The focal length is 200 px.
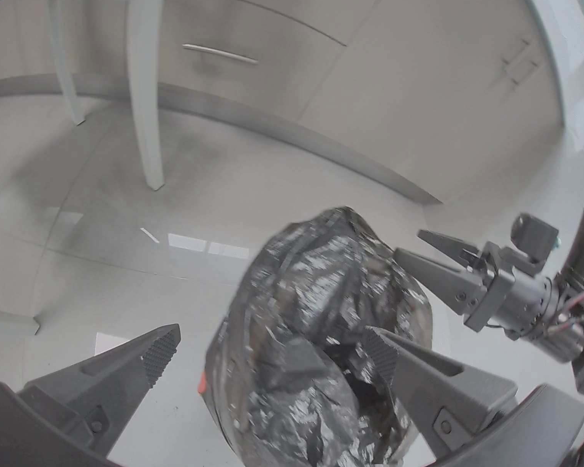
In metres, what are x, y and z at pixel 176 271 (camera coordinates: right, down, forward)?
(-0.207, 0.071, 0.318)

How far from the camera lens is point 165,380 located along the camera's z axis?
23.6cm

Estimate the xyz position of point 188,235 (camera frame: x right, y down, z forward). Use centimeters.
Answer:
(-20.1, 0.5, 35.4)

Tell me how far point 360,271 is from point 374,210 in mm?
569

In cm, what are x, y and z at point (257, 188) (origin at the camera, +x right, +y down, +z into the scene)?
(-8.4, -11.2, 48.0)

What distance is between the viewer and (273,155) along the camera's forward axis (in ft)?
1.824

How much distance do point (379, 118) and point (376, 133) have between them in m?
0.050

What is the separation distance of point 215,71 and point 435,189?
874 millimetres

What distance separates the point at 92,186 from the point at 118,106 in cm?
29.0

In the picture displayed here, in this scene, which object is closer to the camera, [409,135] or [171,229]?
[171,229]

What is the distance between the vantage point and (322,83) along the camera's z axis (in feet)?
1.257

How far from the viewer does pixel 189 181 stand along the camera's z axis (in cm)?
39.7

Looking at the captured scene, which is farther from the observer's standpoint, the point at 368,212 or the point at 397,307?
the point at 368,212

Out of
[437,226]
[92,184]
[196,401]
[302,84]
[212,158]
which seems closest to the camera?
[196,401]

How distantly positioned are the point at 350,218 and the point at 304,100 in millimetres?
383

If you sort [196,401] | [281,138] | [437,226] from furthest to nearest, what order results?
[437,226]
[281,138]
[196,401]

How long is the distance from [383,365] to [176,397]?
0.346 meters

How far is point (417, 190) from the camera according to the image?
82.9cm

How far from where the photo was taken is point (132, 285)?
26.9 centimetres

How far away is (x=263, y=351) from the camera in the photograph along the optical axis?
4.46 inches

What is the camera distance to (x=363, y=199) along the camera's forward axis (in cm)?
68.1

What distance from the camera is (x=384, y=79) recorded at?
364 mm

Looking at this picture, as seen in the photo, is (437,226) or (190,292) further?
(437,226)
